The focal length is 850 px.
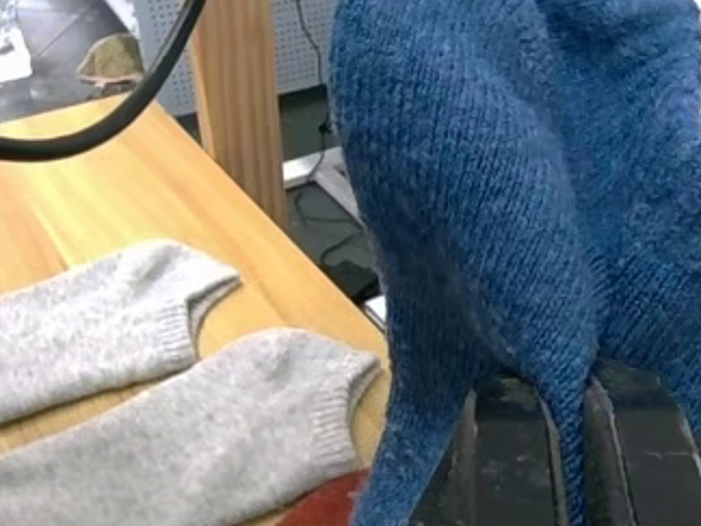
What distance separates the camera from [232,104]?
0.54 meters

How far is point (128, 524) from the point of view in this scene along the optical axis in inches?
12.84

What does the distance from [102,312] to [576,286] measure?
1.162 feet

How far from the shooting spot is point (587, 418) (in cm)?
8.5

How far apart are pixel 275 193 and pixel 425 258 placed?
0.47 meters

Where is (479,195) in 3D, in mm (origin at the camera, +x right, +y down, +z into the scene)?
(15, -8, 96)

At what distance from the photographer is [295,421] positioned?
0.36 metres

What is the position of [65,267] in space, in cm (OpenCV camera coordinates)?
(-14.4, 0.3, 45.8)

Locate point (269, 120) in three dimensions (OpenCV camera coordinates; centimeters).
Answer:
(-4.9, -8.9, 54.8)

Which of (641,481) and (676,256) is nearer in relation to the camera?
(641,481)

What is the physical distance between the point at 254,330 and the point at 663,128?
0.32 m

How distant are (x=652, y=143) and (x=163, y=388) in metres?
0.30

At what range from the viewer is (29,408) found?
0.38m

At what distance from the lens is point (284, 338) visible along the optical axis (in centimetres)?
39.5

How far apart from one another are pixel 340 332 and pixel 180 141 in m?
0.21

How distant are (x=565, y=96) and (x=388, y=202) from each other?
0.03 meters

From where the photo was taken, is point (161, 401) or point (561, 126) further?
point (161, 401)

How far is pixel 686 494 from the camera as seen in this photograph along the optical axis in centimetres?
6.8

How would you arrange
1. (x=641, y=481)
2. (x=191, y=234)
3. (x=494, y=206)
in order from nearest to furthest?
(x=641, y=481) → (x=494, y=206) → (x=191, y=234)

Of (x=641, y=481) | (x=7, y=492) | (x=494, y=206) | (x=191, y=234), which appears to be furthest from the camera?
(x=191, y=234)

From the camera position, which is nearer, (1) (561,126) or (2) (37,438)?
(1) (561,126)

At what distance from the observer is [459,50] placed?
0.10m

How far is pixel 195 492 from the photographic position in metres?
0.34
